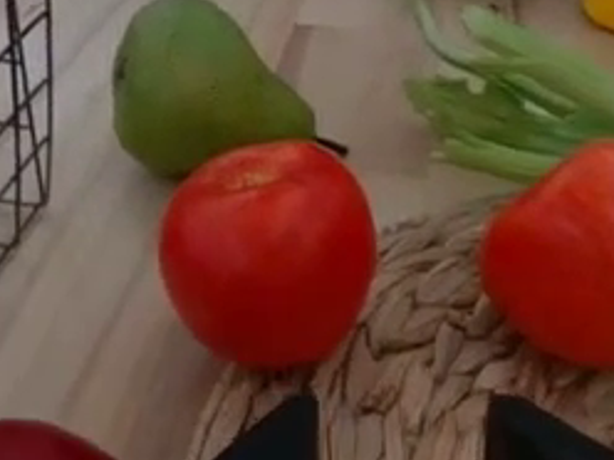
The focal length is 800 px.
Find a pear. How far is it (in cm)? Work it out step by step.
Location: (201, 102)
Edge pixels: (114, 103), (262, 59)
Apparent size = √((262 − 114)² + (103 − 59)²) = 154 px
Real size ≈ 6.7 cm
Depth = focal length × real size ÷ apparent size = 800 × 6.7 ÷ 154 = 34.8 cm
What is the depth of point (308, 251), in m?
0.246
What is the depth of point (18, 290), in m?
0.319
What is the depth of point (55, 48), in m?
0.466
